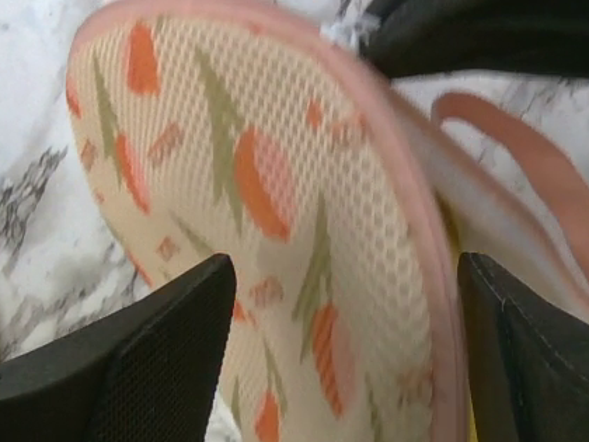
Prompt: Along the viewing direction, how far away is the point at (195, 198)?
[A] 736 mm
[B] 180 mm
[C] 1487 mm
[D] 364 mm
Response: B

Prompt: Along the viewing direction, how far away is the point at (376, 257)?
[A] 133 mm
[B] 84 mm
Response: A

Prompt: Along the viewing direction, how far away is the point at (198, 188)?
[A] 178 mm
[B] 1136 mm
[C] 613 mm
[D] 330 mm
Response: A

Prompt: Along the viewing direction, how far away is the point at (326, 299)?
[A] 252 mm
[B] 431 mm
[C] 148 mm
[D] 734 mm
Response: C

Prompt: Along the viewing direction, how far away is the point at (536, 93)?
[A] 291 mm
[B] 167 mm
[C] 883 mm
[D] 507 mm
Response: A

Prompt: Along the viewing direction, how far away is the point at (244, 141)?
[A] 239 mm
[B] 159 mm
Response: B

